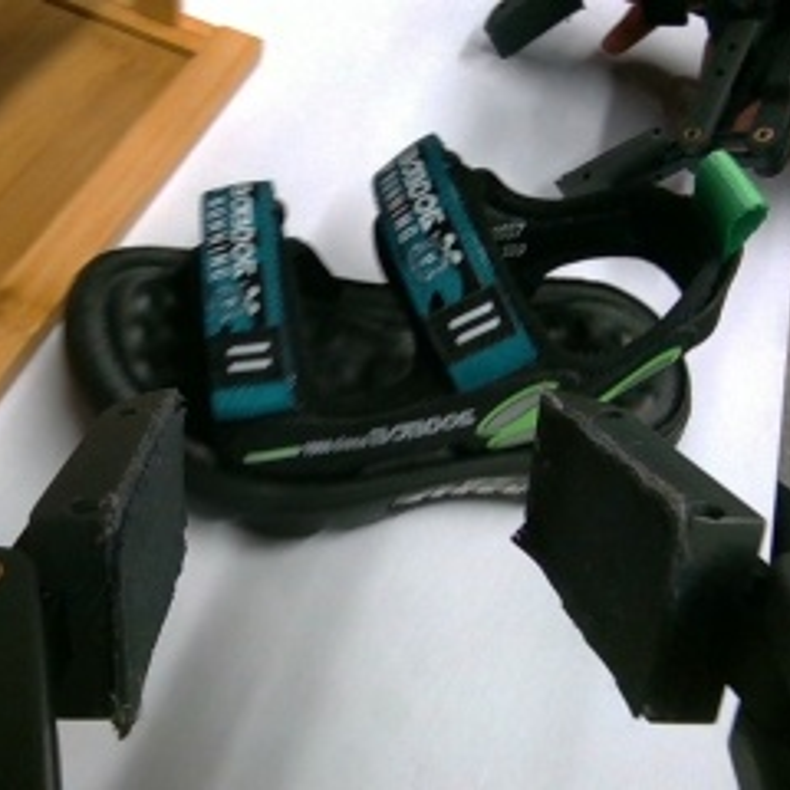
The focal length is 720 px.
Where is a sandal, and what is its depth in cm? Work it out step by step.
Pixel: (360, 386)
Edge pixels: (82, 380), (729, 277)
Apparent size = sqrt((729 - 82)^2 + (380 - 277)^2) = 655 px
Real size: about 16.6 cm
Depth = focal length * real size / apparent size = 720 * 16.6 / 655 = 18.2 cm
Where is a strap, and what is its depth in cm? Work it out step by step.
Pixel: (241, 251)
Edge pixels: (201, 305), (283, 297)
Apparent size = sqrt((283 - 201)^2 + (305 - 297)^2) = 82 px
Real size: about 2.1 cm
Depth = focal length * real size / apparent size = 720 * 2.1 / 82 = 18.4 cm
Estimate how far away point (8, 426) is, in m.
0.214
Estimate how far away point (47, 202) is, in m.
0.252
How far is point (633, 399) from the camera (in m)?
0.206
